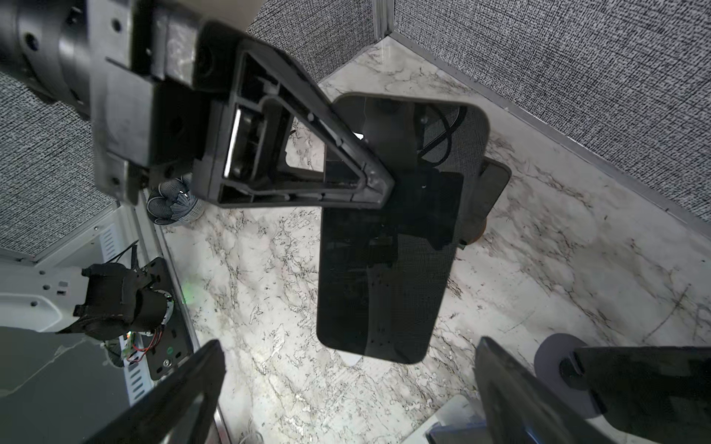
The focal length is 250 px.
### Must the end effector translate rightward to align with the black phone seen at column 384, row 277? Write 1 for yes and 0 for no.
1

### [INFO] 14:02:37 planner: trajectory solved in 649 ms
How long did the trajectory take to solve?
The trajectory was solved in 649 ms.

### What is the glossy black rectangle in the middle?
A phone

### How far away along the pointing direction is the black phone seen at column 384, row 277 from the gripper fingertips in mm?
47 mm

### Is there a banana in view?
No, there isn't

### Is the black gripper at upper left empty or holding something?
Holding something

